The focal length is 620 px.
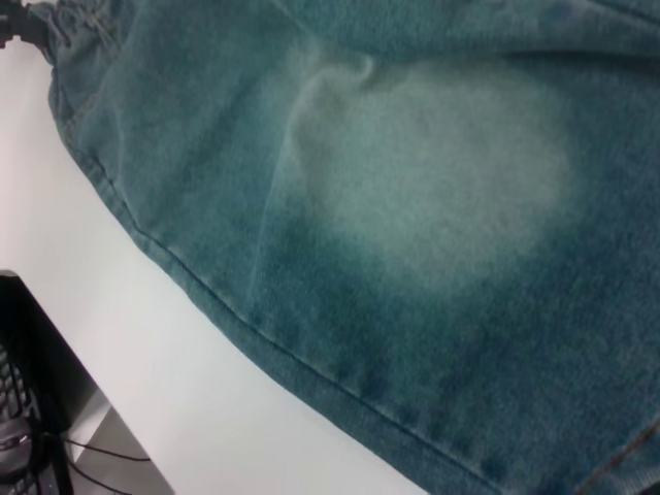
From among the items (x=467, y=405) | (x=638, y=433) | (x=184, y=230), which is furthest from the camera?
(x=184, y=230)

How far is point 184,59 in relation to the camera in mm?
376

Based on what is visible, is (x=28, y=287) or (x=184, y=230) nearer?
(x=184, y=230)

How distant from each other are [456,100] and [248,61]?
0.135 m

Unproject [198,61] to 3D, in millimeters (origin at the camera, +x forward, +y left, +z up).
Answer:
(368, 81, 110)

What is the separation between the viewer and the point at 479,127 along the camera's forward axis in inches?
9.86

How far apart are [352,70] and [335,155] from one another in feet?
0.139

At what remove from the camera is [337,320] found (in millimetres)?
265

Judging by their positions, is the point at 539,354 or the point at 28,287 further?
the point at 28,287

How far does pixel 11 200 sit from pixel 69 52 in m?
0.120

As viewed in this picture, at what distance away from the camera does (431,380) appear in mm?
235

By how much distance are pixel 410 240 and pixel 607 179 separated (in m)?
0.077

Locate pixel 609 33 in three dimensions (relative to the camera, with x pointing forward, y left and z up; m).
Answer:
(0.222, -0.096, 0.076)

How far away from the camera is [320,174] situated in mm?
291

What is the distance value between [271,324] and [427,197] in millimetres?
91

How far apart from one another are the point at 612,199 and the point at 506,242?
0.126 ft

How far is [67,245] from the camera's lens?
1.362 feet

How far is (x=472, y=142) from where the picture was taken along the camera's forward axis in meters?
0.251

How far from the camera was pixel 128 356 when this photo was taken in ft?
1.148

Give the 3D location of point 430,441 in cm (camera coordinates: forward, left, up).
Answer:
(22.9, -3.4, -7.0)

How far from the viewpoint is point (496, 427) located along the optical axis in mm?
216

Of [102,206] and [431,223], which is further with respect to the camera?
[102,206]

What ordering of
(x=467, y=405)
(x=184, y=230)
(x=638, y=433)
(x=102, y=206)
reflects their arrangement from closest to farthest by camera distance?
1. (x=638, y=433)
2. (x=467, y=405)
3. (x=184, y=230)
4. (x=102, y=206)
